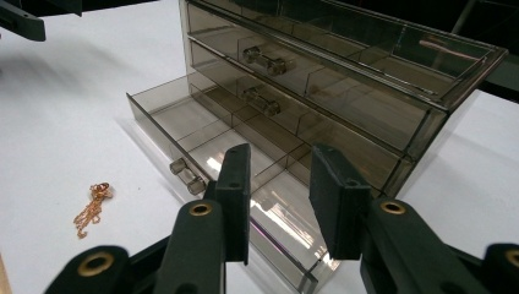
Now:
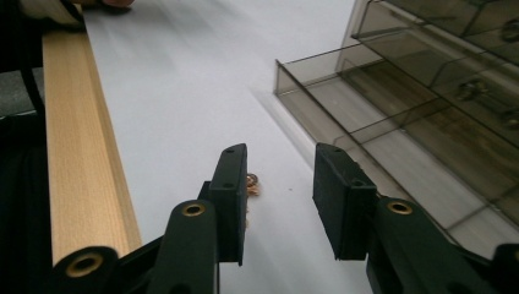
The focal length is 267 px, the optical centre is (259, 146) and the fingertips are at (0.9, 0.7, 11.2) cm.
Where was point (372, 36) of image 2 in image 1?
[202, 65]
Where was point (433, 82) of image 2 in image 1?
[237, 93]
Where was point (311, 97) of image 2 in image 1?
[154, 121]
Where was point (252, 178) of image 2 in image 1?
[104, 185]
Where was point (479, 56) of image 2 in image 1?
[254, 75]
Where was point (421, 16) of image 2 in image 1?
[221, 51]
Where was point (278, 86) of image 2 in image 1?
[135, 113]
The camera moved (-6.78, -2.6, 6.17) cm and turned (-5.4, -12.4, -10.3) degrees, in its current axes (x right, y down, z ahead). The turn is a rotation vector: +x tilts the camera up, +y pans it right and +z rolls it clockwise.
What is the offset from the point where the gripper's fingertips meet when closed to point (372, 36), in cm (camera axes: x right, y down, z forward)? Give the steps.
Match in image 1: (202, 65)
Lens distortion: small
Without the rotation = (202, 65) rotated by (5.4, 12.4, 10.3) degrees = (277, 34)
Disparity in x = 277 - 372 = -95 px
Pixels from centre = 277 - 259 = 18 px
Depth = (focal length * move right - pixels from centre * move ahead) / disparity = (267 * (-6.78) - 18 * 6.17) / (-95) = (-1810.26 - 111.06) / (-95) = -1921.32 / (-95) = 20.2 cm
Right of the camera ~ 8.7 cm
Down from the camera ~ -8.4 cm
Offset = (right, down, depth) - fingertips = (8.7, -8.4, 20.2) - (0.9, 0.7, 11.2) = (7.8, -9.1, 9.0) cm
Between the fingers? no
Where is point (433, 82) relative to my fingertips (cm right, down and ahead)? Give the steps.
Match in image 1: (237, 93)
Lens distortion: small
Without the rotation = (237, 93) rotated by (5.4, 12.4, 10.3) degrees = (308, 68)
Disparity in x = 308 - 433 = -125 px
Pixels from centre = 308 - 259 = 49 px
Depth = (focal length * move right - pixels from centre * move ahead) / disparity = (267 * (-6.78) - 49 * 6.17) / (-125) = (-1810.26 - 302.33) / (-125) = -2112.59 / (-125) = 16.9 cm
Right of the camera ~ 11.2 cm
Down from the camera ~ -4.1 cm
Offset = (right, down, depth) - fingertips = (11.2, -4.1, 16.9) - (0.9, 0.7, 11.2) = (10.3, -4.8, 5.7) cm
Between the fingers? no
